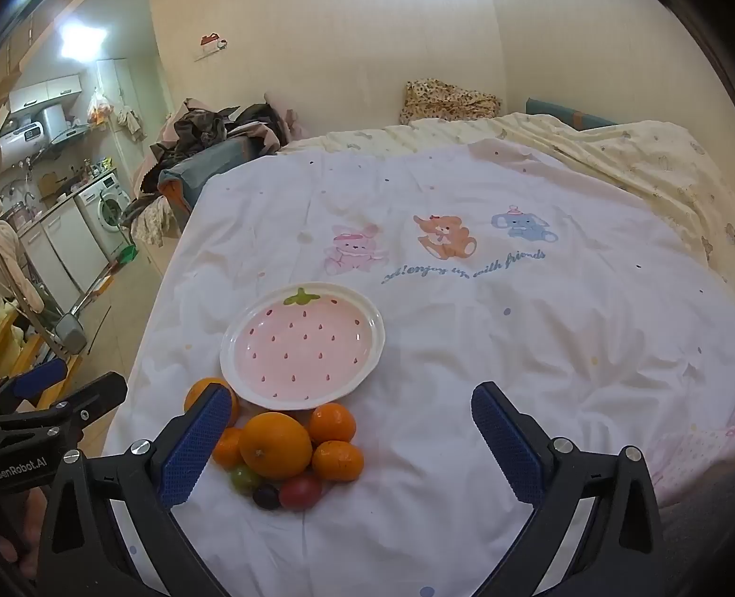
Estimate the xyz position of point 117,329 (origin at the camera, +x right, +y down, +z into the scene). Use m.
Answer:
(-1.444, 0.178, 1.216)

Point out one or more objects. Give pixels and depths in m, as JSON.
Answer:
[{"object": "cartoon-printed white bedsheet", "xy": [458, 319], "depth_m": 0.337}, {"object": "big orange", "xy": [275, 443], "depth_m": 0.204}, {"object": "dark grape", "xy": [266, 497], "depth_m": 0.196}, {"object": "red tomato", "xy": [299, 492], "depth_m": 0.194}, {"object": "strawberry plate", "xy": [302, 344], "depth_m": 0.357}, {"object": "green tomato", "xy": [245, 479], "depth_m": 0.204}]

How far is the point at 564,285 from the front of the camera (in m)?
0.34

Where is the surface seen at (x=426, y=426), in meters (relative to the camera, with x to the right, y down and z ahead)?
(0.054, 0.116, 0.243)

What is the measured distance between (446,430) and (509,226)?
1.284 feet

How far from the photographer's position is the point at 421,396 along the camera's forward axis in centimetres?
27.1

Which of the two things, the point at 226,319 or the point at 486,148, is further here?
the point at 486,148

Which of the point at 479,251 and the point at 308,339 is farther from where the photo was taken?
the point at 479,251

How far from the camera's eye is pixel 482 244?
448mm

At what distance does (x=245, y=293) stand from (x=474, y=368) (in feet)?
1.14

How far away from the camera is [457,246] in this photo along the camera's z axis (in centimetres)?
46.1

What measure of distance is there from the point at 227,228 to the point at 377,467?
535 mm

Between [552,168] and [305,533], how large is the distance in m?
0.90

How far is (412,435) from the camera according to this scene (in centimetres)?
23.7

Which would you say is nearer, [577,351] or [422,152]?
[577,351]

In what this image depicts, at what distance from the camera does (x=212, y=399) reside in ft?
0.30

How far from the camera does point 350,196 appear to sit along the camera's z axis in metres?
0.64

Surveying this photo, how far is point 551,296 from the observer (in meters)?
0.32
